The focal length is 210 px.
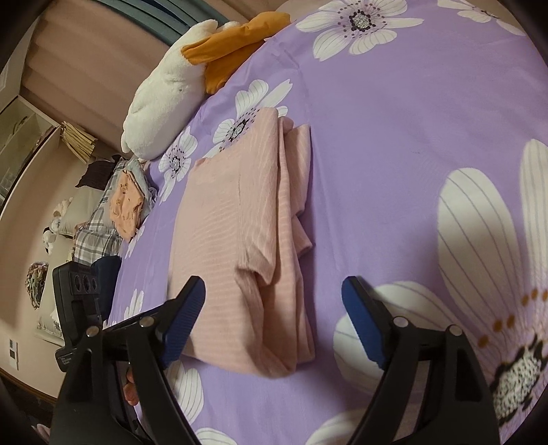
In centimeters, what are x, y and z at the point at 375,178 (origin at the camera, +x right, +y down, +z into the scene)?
(6.9, -3.1, 13.1)

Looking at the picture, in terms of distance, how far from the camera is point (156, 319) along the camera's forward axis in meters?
0.071

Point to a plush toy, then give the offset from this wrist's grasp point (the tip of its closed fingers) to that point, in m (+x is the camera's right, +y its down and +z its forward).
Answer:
(164, 102), offset (-0.284, -0.347, 0.288)

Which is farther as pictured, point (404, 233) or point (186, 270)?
point (186, 270)

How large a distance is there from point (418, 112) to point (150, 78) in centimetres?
61.5

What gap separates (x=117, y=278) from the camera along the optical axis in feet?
2.224

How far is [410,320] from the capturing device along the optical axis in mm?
81

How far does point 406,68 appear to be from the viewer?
0.143 meters

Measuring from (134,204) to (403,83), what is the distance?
2.544ft

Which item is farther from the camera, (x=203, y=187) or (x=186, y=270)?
(x=203, y=187)

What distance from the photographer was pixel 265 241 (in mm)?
136

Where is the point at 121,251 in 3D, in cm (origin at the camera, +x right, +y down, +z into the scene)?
(-74.4, 13.2, 81.4)

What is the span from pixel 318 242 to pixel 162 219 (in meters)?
0.436

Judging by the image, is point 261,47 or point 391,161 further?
point 261,47

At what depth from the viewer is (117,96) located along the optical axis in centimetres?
96.5

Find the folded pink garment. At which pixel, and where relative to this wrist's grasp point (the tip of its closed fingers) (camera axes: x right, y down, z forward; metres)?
(239, 239), offset (-0.028, -0.025, 0.025)

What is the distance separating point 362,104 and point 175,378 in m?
0.363

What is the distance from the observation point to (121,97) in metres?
0.988

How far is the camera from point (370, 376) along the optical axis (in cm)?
8.0
